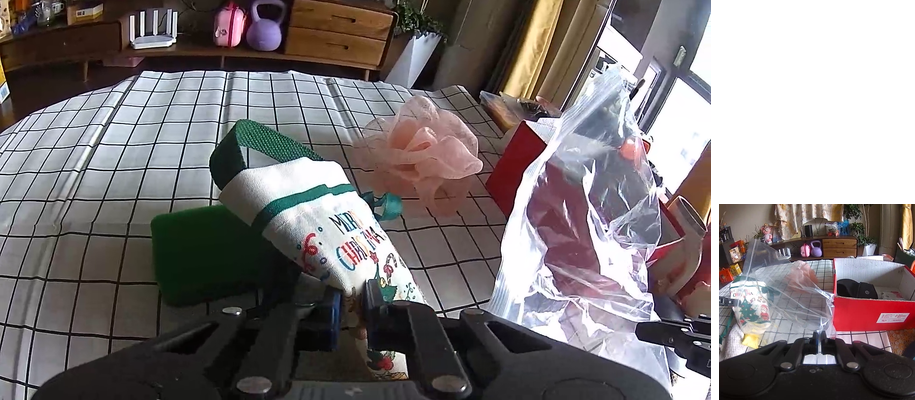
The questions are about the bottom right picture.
Which is at less depth: the white fluffy towel near x=733, y=339 or the spot at x=868, y=247?

The white fluffy towel near x=733, y=339

So how far away from us is the black cap near x=857, y=290 in this picture, in cm? No need to be exact. Don't use digits.

Thirty-one centimetres

Tell me the depth offset from the red cardboard box near x=882, y=312 to the yellow cloth near x=751, y=339. [cm] No need to be exact. Don't use digits.

Four centimetres

What's the 3D distance the spot at x=853, y=327 to the black cap near x=857, y=290, in cm? No need to be exact. Don't use digits.

Twelve centimetres

Farther one, the spot at x=886, y=228 or the spot at x=731, y=336?

The spot at x=886, y=228

How far does the camera sit from the spot at x=845, y=305, in cm? No need to be exact. Don't use digits.

Nineteen centimetres

Would you say the spot at x=851, y=254 sits under 250 centimetres away from the camera?

Yes

